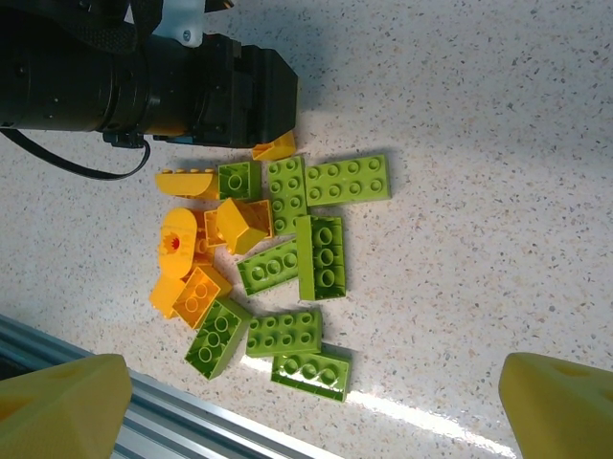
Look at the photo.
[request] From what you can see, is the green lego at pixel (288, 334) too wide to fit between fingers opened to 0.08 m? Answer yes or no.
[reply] no
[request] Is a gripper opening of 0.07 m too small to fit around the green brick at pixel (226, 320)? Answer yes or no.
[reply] no
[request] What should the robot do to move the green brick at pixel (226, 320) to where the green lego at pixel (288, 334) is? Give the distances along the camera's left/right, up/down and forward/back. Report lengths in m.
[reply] 0.053 to the right / 0.007 down / 0.015 back
